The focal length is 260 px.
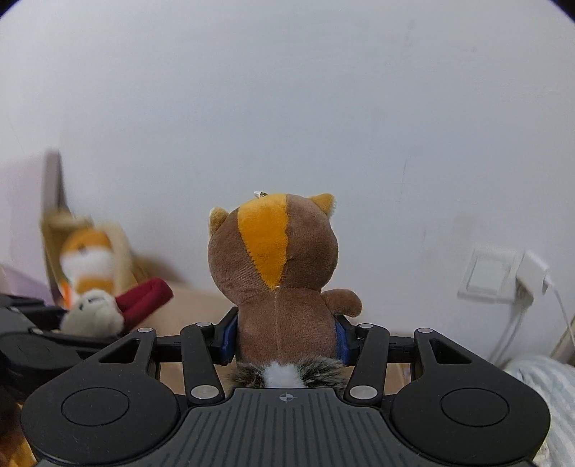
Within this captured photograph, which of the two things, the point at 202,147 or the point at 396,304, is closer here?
the point at 202,147

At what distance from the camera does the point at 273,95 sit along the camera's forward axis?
1.044 feet

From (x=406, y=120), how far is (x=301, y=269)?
30.5 cm

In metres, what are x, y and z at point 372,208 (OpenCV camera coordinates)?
(0.119, -0.060, 0.354)

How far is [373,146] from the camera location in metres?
0.321

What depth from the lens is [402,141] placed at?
0.310 m

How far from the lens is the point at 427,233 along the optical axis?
0.350m

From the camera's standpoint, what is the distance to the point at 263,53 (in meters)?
0.294

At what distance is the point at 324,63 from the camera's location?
0.942 feet

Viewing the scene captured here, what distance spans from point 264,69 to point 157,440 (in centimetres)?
38.9

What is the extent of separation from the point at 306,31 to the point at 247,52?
0.287ft

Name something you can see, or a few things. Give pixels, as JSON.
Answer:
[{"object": "plugged charger", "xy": [532, 273]}]

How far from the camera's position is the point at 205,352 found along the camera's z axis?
7.9cm

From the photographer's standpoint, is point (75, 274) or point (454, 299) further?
point (454, 299)

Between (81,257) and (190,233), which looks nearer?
(81,257)

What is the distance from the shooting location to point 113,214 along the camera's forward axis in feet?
1.460

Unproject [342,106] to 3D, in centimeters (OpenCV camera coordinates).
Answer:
(7.4, -18.8, 30.8)

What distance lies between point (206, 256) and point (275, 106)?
26.0 centimetres
